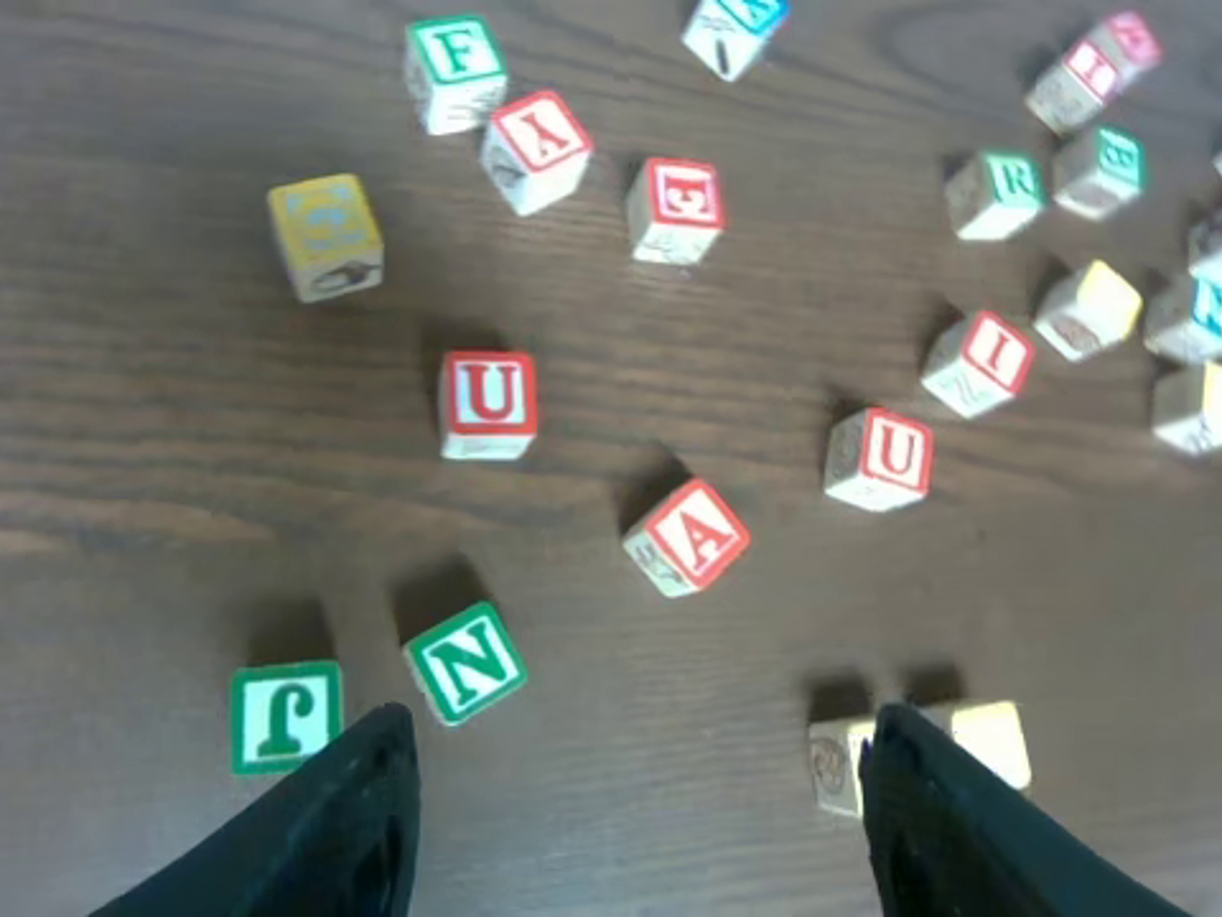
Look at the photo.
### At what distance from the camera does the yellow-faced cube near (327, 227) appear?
Maybe 11 in.

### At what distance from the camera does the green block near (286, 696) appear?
Maybe 9 in.

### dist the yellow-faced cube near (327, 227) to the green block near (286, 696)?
Roughly 6 in in a straight line.

